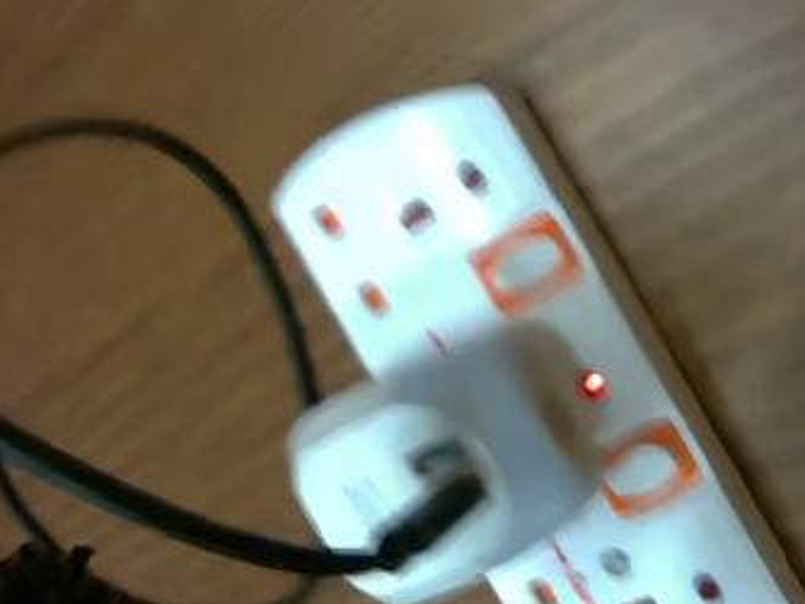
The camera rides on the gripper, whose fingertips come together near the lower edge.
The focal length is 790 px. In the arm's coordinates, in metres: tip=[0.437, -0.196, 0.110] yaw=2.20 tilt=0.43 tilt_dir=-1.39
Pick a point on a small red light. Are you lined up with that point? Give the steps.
Small red light: at (591, 382)
Where the gripper would land: (629, 371)
Gap right in the picture ≈ -0.008 m
Gap up in the picture ≈ -0.002 m
Picture right, in the arm's axes = (cos(yaw), sin(yaw)) = (cos(2.20), sin(2.20)) = (-0.589, 0.808)
Picture up, in the arm's axes = (-sin(yaw), cos(yaw)) = (-0.808, -0.589)
Move = gap right × picture right + gap up × picture up = -0.008 × (-0.589, 0.808) + (-0.002) × (-0.808, -0.589) = (0.006, -0.005) m
Goal = tip + move = (0.437, -0.196) + (0.006, -0.005) = (0.443, -0.201) m
Distance to move = √(0.006² + (-0.005)²) = 0.008 m
Lined up (within 0.02 m)? 0.008 < 0.02, so yes
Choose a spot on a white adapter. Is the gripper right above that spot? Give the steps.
White adapter: at (479, 411)
Where the gripper would land: (629, 371)
Gap right in the picture ≈ -0.022 m
Gap up in the picture ≈ 0.000 m
Picture right, in the arm's axes = (cos(yaw), sin(yaw)) = (cos(2.20), sin(2.20)) = (-0.589, 0.808)
Picture up, in the arm's axes = (-sin(yaw), cos(yaw)) = (-0.808, -0.589)
Move = gap right × picture right + gap up × picture up = -0.022 × (-0.589, 0.808) + 0.000 × (-0.808, -0.589) = (0.013, -0.018) m
Goal = tip + move = (0.437, -0.196) + (0.013, -0.018) = (0.450, -0.214) m
Distance to move = √(0.013² + (-0.018)²) = 0.022 m
Lined up (within 0.02 m)? 0.022 ≥ 0.02, so no
